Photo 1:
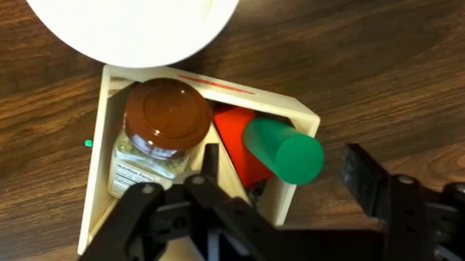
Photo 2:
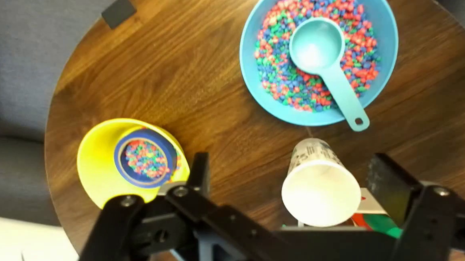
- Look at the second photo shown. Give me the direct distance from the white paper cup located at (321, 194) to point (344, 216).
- 0.037 m
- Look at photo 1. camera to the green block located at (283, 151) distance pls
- 0.160 m
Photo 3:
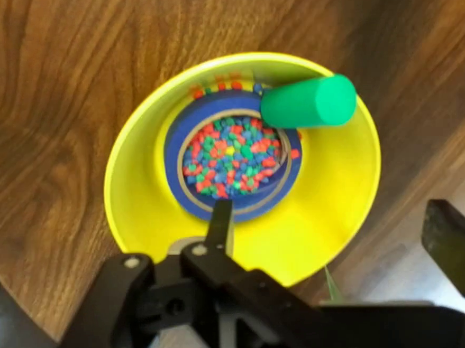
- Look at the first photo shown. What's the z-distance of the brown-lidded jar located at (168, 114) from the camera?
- 0.153 m
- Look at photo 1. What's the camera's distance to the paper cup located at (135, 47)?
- 0.121 m
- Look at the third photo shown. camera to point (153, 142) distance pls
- 0.284 m
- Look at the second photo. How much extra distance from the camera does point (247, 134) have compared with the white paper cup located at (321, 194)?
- 0.101 m
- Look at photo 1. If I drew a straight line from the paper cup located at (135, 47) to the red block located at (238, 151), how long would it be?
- 0.118 m
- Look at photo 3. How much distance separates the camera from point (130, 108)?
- 0.289 m
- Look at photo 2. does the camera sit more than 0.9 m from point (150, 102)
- no
